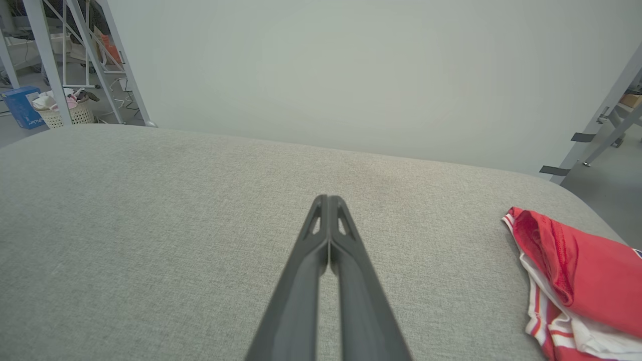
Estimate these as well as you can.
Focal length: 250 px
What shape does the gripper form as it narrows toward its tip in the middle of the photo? A narrow, pointed wedge
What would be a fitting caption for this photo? Robot gripper facing a nearly empty table
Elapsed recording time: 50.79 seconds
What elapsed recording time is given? The elapsed recording time is 50.79 seconds.
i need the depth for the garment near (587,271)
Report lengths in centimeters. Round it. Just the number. 20
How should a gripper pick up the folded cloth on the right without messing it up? Grip all layers gently, lift slowly
